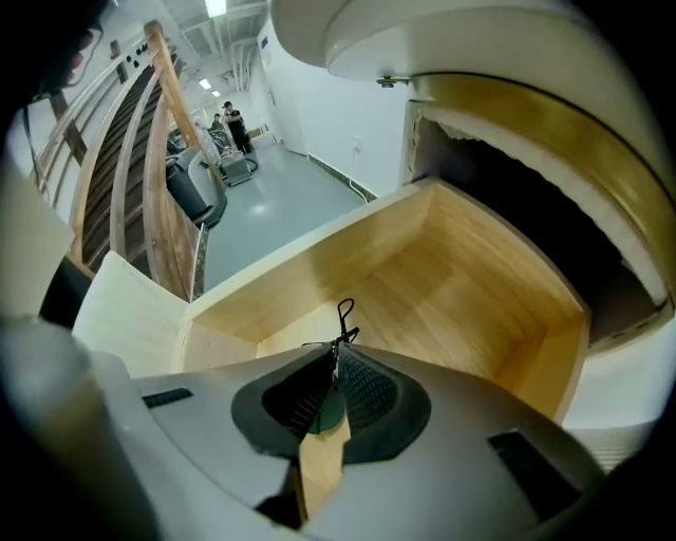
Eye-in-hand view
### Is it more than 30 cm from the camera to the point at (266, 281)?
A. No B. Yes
A

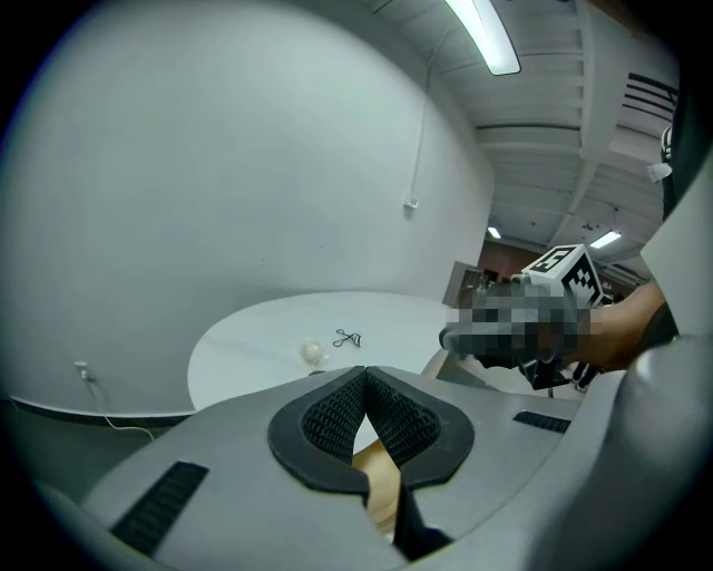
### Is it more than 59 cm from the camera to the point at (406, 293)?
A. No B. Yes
B

